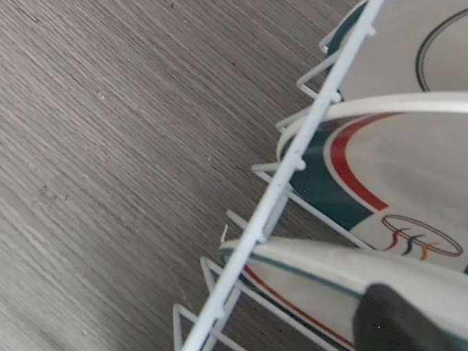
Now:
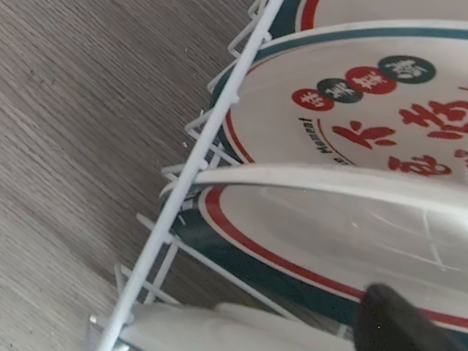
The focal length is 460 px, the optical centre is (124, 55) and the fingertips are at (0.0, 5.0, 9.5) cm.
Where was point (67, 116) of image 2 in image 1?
[81, 233]
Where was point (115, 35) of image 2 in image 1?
[132, 145]
